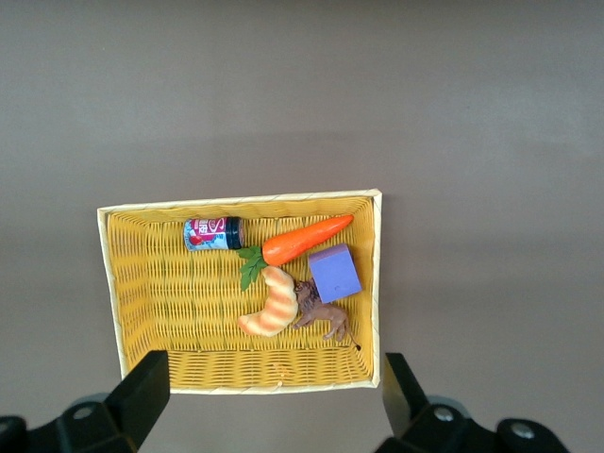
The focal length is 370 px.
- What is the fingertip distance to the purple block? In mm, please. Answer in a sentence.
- Distance is 346 millimetres.
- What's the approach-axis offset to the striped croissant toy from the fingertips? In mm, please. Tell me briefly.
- 373 millimetres ahead.
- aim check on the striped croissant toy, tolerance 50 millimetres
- nope
